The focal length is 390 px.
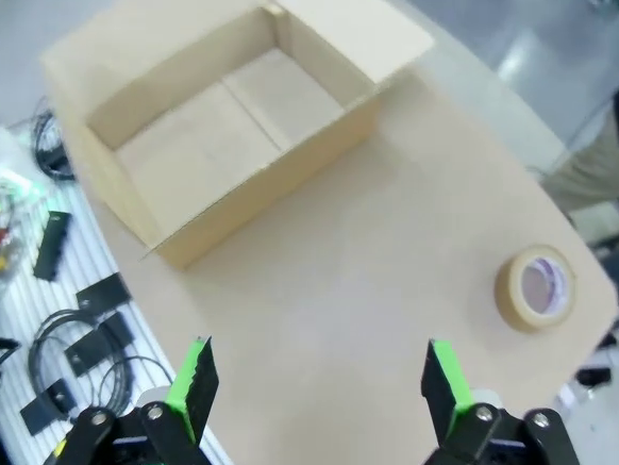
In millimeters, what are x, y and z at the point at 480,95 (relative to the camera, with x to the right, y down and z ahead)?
(822, -662, 1658)

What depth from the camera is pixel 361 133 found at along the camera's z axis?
546mm

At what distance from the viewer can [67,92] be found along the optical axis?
45.0cm

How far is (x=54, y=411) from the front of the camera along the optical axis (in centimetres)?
56.4

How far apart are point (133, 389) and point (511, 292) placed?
0.631 meters

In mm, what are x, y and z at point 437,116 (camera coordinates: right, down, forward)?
(206, -187, 580)

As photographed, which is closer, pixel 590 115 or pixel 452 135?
pixel 452 135

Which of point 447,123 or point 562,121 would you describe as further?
point 562,121

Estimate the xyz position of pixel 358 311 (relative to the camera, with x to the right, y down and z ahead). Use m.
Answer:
(0.064, 0.102, 0.492)

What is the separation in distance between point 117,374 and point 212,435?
203 mm

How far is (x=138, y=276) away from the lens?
1.709 feet

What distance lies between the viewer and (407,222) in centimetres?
52.8

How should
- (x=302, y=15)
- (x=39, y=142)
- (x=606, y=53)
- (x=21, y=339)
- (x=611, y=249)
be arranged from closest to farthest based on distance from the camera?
(x=302, y=15)
(x=21, y=339)
(x=39, y=142)
(x=611, y=249)
(x=606, y=53)

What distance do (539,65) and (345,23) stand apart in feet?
6.007

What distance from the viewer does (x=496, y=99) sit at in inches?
65.09

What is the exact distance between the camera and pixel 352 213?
0.536m

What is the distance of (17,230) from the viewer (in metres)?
0.717

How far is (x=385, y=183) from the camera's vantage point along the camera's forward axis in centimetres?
54.8

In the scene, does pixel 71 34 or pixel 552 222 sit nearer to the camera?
pixel 71 34

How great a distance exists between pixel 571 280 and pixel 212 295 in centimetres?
49.3

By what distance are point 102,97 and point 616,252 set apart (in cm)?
156.2

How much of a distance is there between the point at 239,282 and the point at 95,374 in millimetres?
374

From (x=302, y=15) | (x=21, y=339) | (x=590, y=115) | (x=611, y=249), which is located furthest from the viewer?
(x=590, y=115)
